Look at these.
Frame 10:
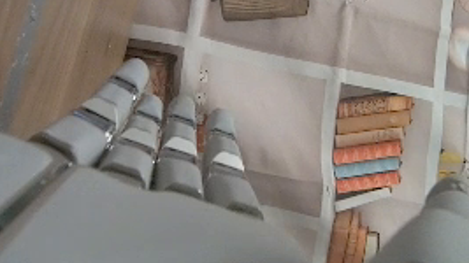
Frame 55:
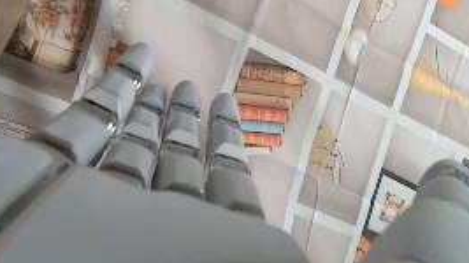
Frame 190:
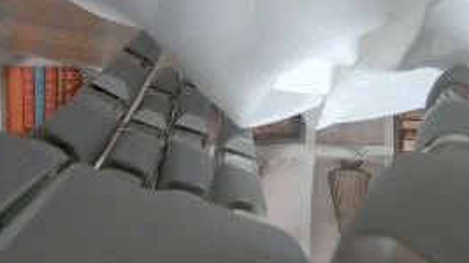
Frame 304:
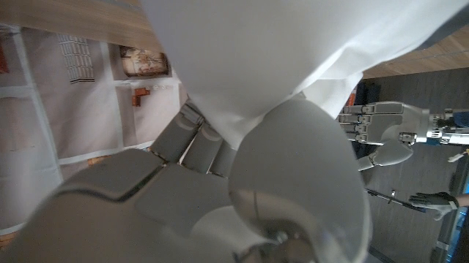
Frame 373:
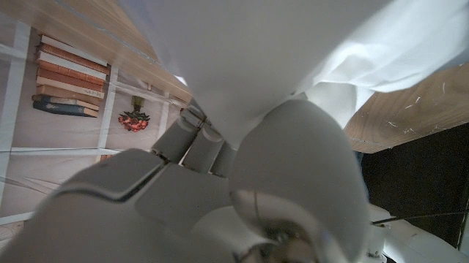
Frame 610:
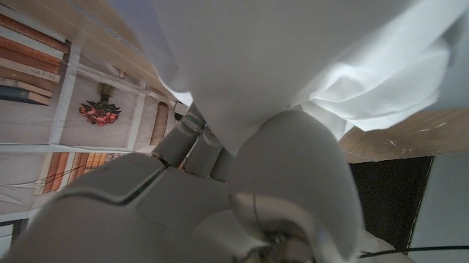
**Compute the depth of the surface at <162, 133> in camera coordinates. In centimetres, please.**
65.7

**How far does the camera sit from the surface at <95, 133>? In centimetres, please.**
46.5

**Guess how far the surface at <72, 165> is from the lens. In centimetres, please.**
43.5

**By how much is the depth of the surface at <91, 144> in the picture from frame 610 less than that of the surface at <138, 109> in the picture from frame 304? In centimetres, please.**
7.6

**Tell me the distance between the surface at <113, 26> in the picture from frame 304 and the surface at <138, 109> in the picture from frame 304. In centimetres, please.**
23.1

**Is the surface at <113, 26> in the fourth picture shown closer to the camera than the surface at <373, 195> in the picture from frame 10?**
Yes.

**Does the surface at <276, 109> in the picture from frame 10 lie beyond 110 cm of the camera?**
No.

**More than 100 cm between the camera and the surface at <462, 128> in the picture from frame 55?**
No.

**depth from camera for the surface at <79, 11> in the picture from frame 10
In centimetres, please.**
29.9

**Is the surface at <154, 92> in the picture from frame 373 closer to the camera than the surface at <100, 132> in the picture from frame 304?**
No.

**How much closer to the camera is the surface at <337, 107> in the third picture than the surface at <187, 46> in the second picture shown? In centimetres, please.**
35.7

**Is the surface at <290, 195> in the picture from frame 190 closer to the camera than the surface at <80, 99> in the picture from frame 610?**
No.

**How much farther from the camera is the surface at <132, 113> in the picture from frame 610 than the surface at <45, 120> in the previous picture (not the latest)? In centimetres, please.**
15.0

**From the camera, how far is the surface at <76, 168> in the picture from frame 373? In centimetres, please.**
45.8

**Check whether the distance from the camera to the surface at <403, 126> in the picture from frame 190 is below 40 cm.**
No.

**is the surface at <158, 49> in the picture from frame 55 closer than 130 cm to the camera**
Yes.

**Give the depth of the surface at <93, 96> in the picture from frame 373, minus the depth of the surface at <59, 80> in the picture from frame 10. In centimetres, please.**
16.4

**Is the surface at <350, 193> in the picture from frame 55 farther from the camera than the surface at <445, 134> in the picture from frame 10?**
Yes.

